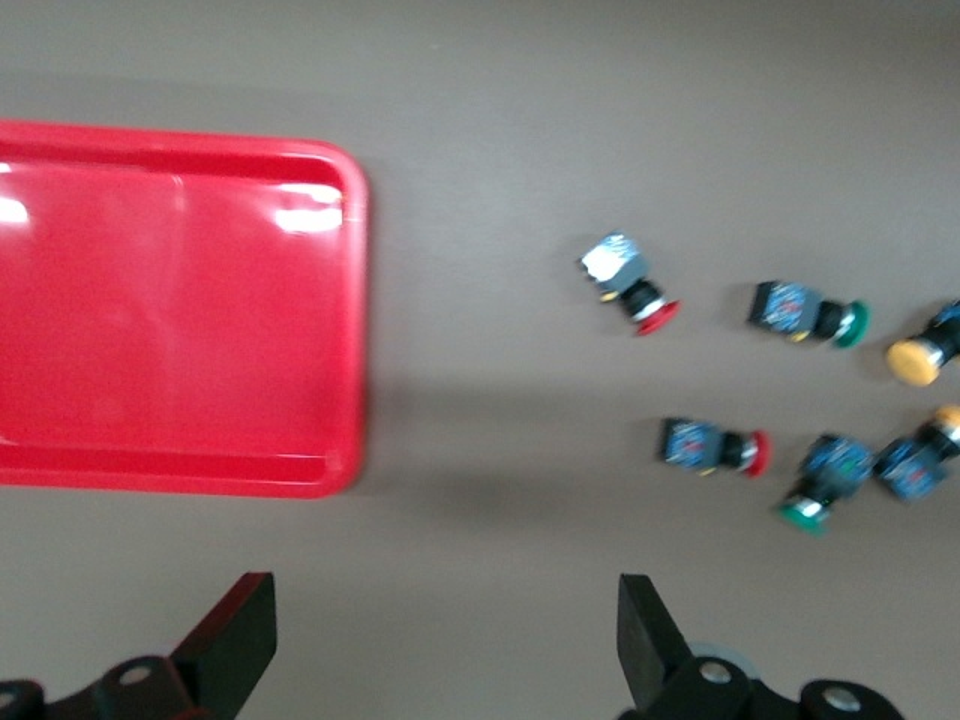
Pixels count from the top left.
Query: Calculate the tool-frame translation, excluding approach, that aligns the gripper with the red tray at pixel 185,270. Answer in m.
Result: left 0.220 m, up 0.111 m
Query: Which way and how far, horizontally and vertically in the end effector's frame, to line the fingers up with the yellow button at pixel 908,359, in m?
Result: right 0.340 m, up 0.043 m
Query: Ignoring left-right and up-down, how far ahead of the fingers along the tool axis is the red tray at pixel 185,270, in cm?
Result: 28.9 cm
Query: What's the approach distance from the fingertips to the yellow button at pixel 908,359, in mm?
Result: 291 mm
